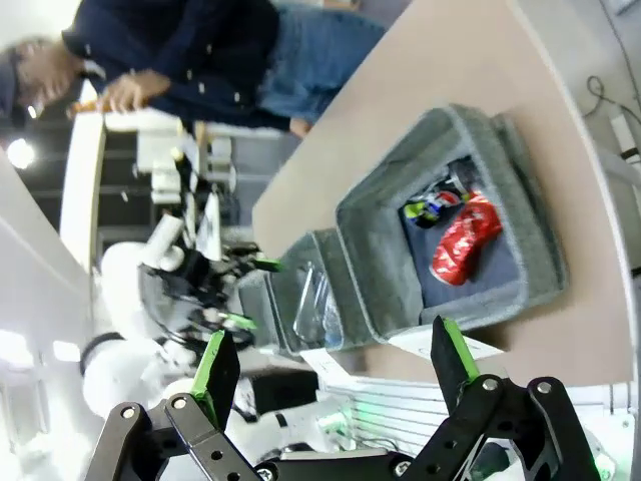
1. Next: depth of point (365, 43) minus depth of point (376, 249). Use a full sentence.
The offset in depth of point (365, 43) relative to point (376, 249) is 0.253 m.
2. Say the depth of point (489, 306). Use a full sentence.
The camera's distance to point (489, 306) comes out to 0.409 m.
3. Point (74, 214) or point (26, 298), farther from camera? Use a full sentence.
Of point (74, 214) and point (26, 298), the more distant from the viewpoint is point (74, 214).
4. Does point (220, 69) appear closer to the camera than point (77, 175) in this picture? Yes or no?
Yes
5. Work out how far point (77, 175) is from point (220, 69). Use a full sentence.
Measured point to point, point (77, 175) and point (220, 69) are 4.855 m apart.
